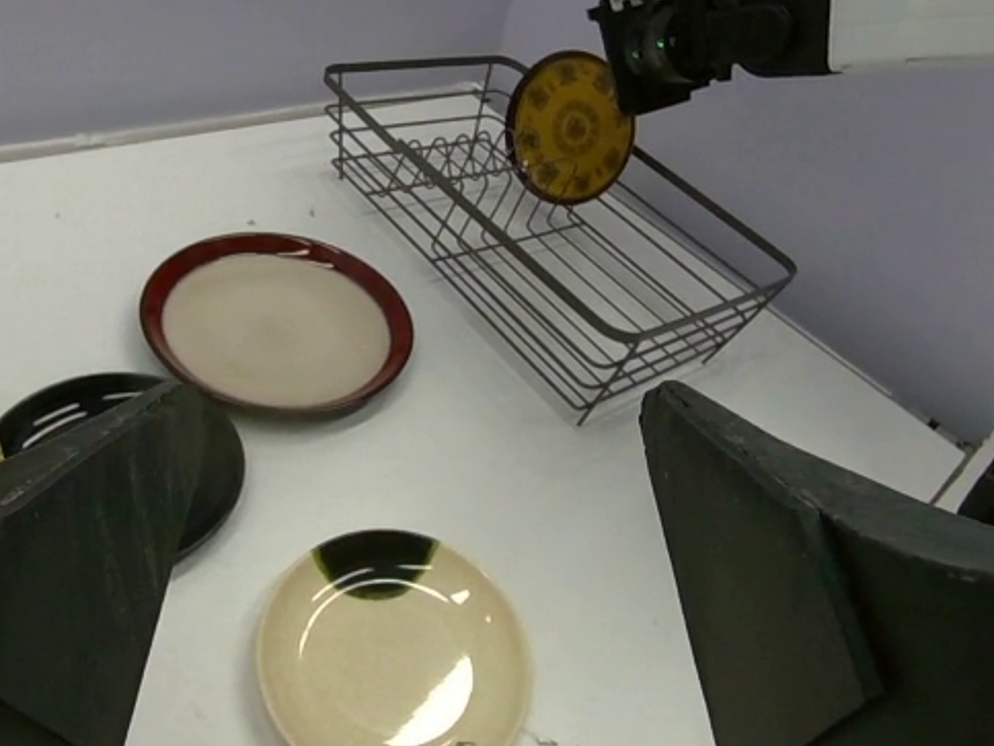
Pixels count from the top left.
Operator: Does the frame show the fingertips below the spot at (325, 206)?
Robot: yes
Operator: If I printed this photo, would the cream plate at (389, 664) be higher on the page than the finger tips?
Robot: no
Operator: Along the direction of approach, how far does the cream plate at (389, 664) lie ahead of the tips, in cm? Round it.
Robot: 4 cm
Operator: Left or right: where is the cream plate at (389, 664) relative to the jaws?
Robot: left
